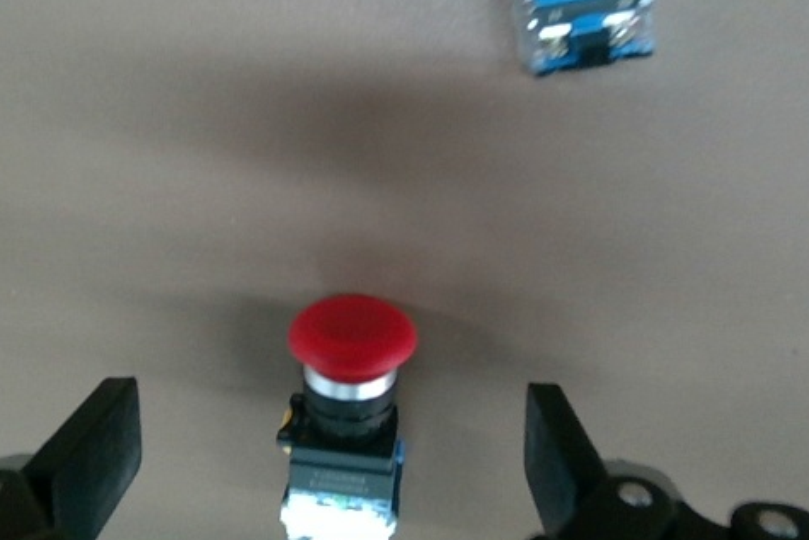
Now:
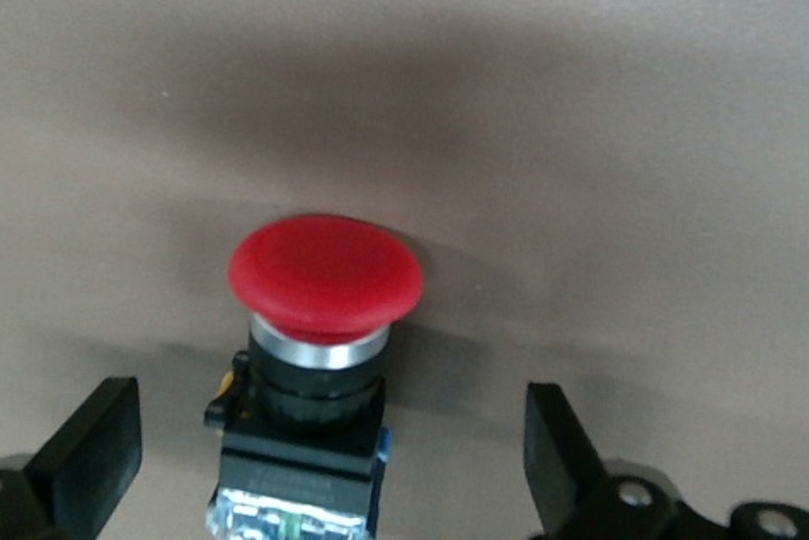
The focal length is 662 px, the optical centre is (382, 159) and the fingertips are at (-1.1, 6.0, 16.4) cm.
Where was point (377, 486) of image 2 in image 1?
[397, 479]
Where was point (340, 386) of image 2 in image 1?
[366, 411]
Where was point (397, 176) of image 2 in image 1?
[395, 264]
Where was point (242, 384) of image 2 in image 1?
[299, 416]
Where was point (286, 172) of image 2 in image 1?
[318, 267]
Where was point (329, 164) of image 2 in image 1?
[347, 259]
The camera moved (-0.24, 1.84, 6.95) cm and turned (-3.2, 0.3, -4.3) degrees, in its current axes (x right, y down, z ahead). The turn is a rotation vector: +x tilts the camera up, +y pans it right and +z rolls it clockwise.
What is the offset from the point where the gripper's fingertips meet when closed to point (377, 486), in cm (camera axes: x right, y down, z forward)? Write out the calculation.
In image 1: (397, 479)
Lens distortion: small
Without the rotation = (397, 479) rotated by (3.2, -0.3, 4.3) degrees = (371, 435)
Parallax in y = 435 - 486 = -51 px
Pixels from centre = 435 - 159 = 276 px
Depth = (focal length * move down - pixels from centre * move ahead) / parallax = (662 * 1.84 - 276 * 6.95) / (-51) = (1218.08 - 1918.2) / (-51) = -700.12 / (-51) = 13.7 cm
Right of the camera = (x - centre x) * depth / focal length = (377 - 382) * 13.7 / 662 = -0.1 cm
Down from the camera = (y - centre y) * depth / focal length = (486 - 159) * 13.7 / 662 = 6.8 cm
From the fingertips = (right, down, depth) - fingertips = (-0.1, 6.8, 13.7) - (-1.1, 6.0, 16.4) = (1.0, 0.8, -2.7) cm
If I closed now, would that point be between the fingertips? maybe
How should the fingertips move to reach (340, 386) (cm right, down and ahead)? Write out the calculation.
In image 1: (366, 411)
Lens distortion: small
Without the rotation = (366, 411) rotated by (3.2, -0.3, 4.3) degrees = (346, 368)
Parallax in y = 368 - 386 = -18 px
Pixels from centre = 368 - 159 = 209 px
Depth = (focal length * move down - pixels from centre * move ahead) / parallax = (662 * 1.84 - 209 * 6.95) / (-18) = (1218.08 - 1452.55) / (-18) = -234.47 / (-18) = 13.0 cm
Right of the camera = (x - centre x) * depth / focal length = (340 - 382) * 13.0 / 662 = -0.8 cm
Down from the camera = (y - centre y) * depth / focal length = (386 - 159) * 13.0 / 662 = 4.5 cm
From the fingertips = (right, down, depth) - fingertips = (-0.8, 4.5, 13.0) - (-1.1, 6.0, 16.4) = (0.3, -1.5, -3.4) cm
If I closed now, would that point be between the fingertips? no
